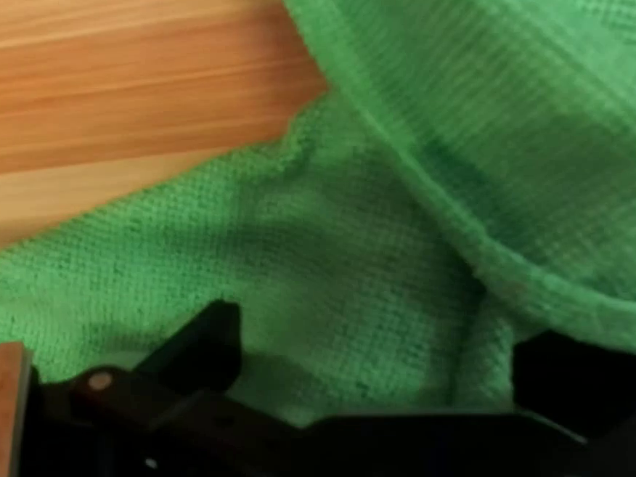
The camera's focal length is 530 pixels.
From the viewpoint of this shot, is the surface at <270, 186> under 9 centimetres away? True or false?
False
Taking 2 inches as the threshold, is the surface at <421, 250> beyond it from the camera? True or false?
True
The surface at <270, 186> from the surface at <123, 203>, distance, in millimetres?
The 3D distance between the surface at <270, 186> and the surface at <123, 203> comes to 41 millimetres.
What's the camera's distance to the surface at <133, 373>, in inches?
The surface at <133, 373> sits 4.0 inches from the camera.
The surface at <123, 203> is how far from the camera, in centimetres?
The camera is separated from the surface at <123, 203> by 14.1 centimetres.
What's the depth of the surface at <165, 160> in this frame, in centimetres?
The depth of the surface at <165, 160> is 14.0 centimetres.
